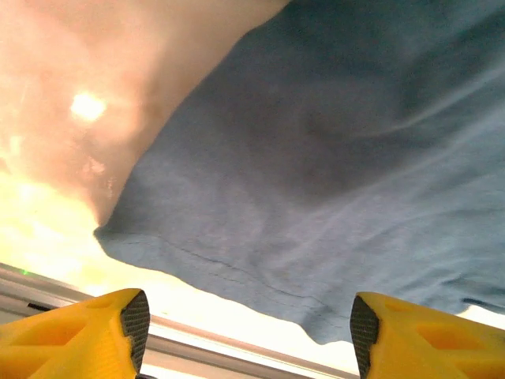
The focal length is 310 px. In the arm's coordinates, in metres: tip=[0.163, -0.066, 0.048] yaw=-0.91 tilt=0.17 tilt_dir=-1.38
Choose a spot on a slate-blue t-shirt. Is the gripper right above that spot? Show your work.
Slate-blue t-shirt: pixel (316, 158)
Going straight down, the gripper lands at: (236, 230)
Error right in the picture ≈ 0.029 m
Error up in the picture ≈ 0.031 m
Picture right, in the arm's axes = (cos(yaw), sin(yaw)) = (cos(-0.91), sin(-0.91)) = (0.614, -0.790)
Picture up, in the arm's axes = (-sin(yaw), cos(yaw)) = (0.790, 0.614)
Move = error right * picture right + error up * picture up = 0.029 * (0.614, -0.790) + 0.031 * (0.790, 0.614) = (0.042, -0.004) m
New position = tip + move = (0.163, -0.066) + (0.042, -0.004) = (0.205, -0.070) m
Distance to move = sqrt(0.042^2 + (-0.004)^2) = 0.042 m
Lined up (within 0.02 m)? 0.042 >= 0.02, so no
